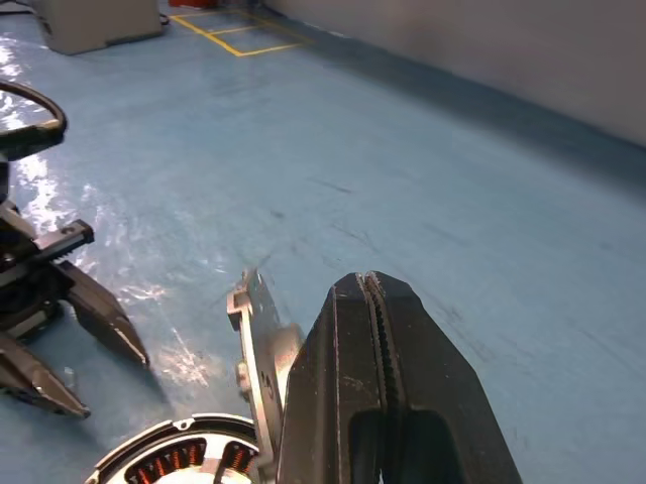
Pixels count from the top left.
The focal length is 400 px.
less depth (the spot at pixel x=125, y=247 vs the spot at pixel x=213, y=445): The spot at pixel x=213, y=445.
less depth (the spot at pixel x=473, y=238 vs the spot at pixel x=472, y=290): The spot at pixel x=472, y=290.
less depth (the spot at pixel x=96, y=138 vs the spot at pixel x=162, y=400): The spot at pixel x=162, y=400.
